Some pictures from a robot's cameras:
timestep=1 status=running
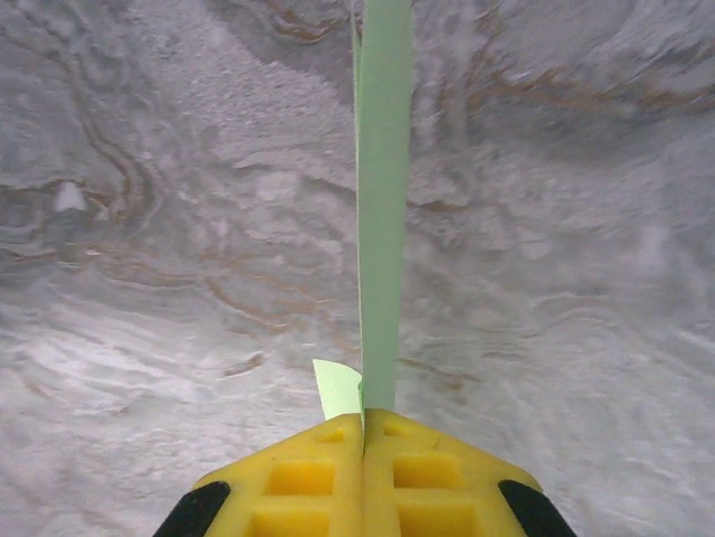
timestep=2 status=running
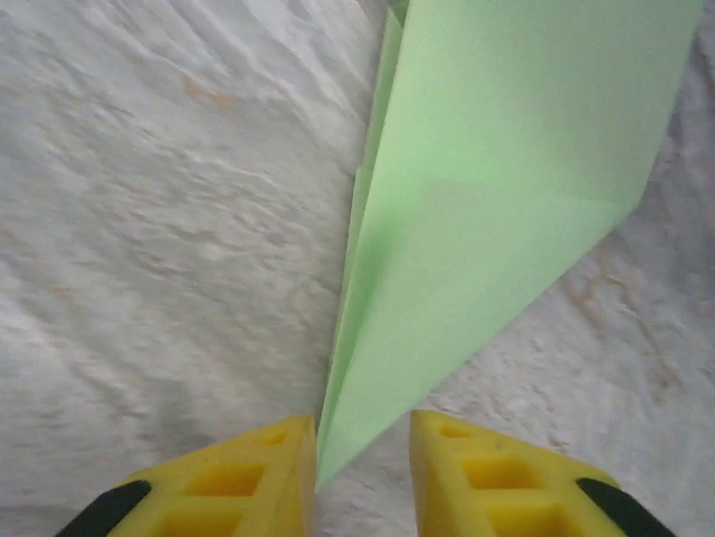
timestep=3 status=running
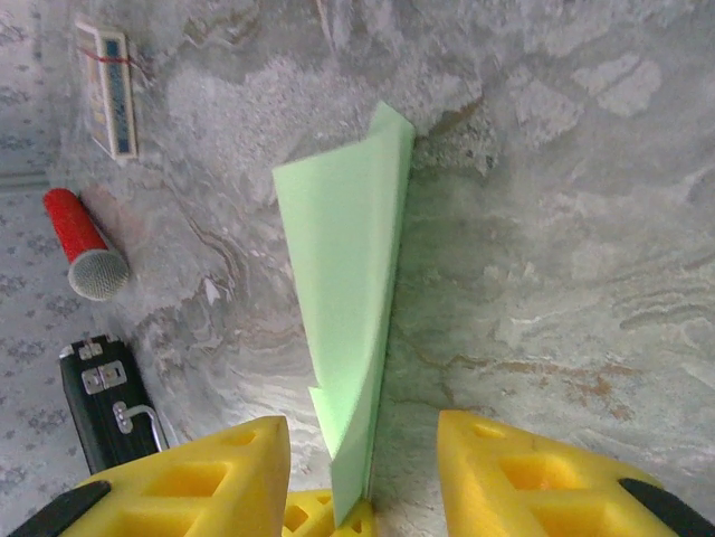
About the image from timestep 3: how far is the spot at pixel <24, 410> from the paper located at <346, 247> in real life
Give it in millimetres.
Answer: ~734 mm
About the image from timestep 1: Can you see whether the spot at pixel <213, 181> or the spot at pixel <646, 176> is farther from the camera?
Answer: the spot at pixel <213, 181>
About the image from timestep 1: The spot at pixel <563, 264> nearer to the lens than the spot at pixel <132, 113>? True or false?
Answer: true
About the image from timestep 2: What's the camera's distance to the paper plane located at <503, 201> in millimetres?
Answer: ~129 mm
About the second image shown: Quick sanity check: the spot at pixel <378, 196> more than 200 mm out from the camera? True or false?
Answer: false
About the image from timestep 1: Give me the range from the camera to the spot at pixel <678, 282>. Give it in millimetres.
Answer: ~175 mm
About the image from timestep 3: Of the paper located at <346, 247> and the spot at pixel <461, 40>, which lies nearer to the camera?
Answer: the spot at pixel <461, 40>
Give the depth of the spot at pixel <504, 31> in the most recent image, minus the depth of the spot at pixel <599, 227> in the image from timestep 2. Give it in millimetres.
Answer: -34 mm
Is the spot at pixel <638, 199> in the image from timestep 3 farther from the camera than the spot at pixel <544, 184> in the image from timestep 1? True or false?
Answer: false
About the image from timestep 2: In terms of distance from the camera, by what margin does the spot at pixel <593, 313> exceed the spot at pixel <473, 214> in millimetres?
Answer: ~21 mm
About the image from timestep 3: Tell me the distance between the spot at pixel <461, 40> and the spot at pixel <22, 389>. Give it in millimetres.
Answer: ~809 mm
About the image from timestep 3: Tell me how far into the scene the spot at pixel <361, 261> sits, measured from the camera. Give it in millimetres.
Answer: ~164 mm
